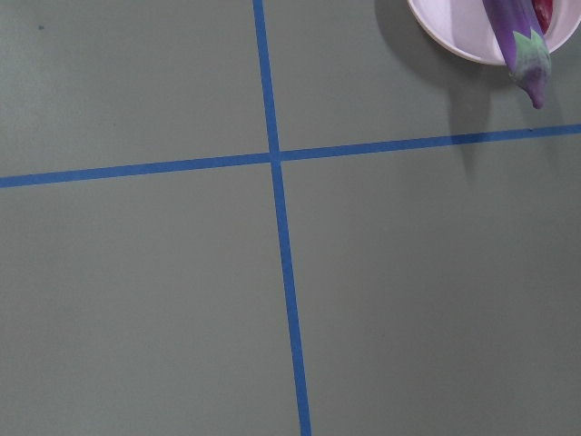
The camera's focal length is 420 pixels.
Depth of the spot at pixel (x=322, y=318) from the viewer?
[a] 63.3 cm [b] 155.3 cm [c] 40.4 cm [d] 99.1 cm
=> [c] 40.4 cm
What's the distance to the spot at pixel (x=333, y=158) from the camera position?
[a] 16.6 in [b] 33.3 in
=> [a] 16.6 in
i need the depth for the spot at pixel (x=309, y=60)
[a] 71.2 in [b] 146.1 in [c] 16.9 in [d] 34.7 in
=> [c] 16.9 in
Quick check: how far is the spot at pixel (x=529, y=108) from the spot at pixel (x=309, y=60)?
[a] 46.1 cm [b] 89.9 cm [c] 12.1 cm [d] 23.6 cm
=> [d] 23.6 cm
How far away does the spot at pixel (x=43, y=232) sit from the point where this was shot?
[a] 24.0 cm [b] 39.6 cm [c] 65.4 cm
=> [b] 39.6 cm
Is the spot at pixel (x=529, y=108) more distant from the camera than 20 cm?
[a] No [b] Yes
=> [b] Yes
